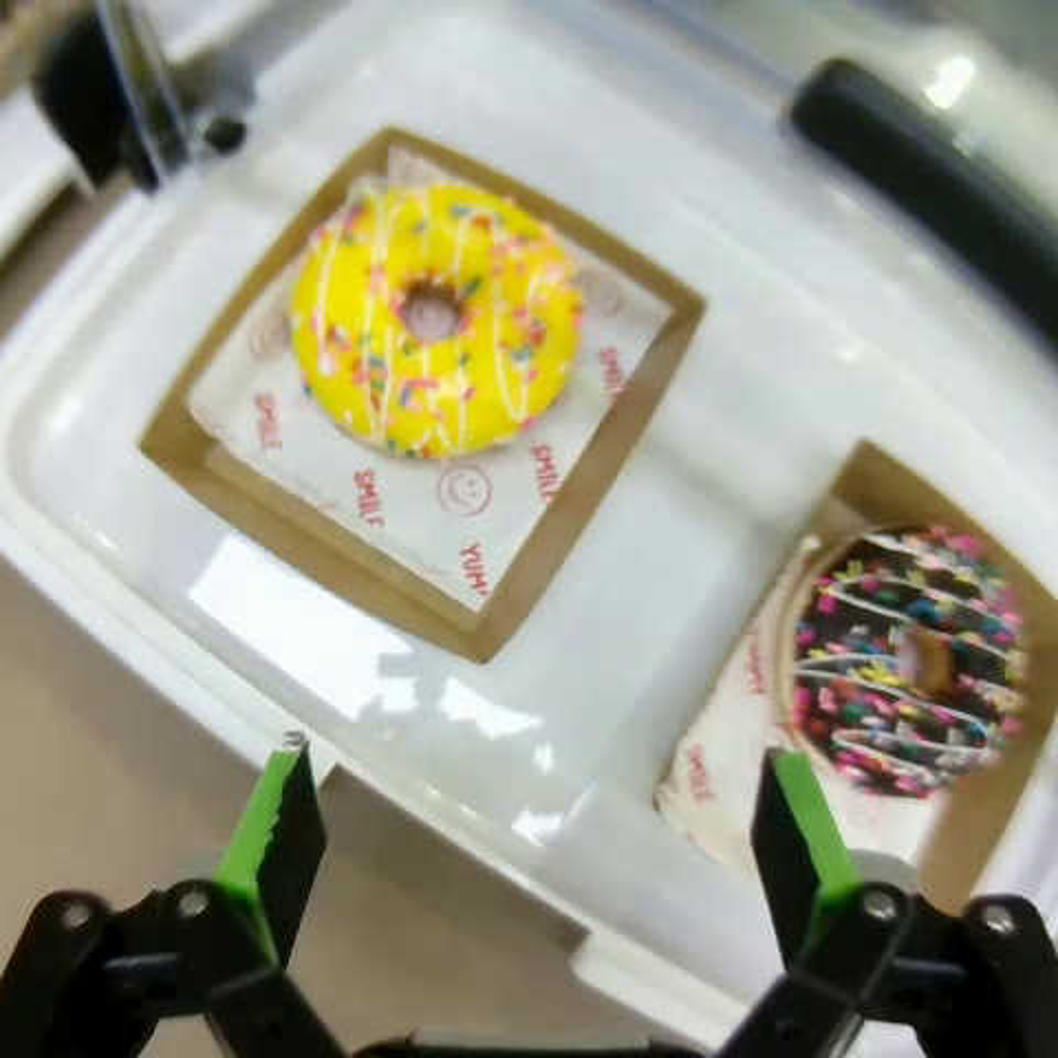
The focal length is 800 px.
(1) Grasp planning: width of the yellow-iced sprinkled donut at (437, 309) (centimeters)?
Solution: 8.9 centimeters
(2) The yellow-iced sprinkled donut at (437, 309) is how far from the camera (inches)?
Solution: 10.1 inches
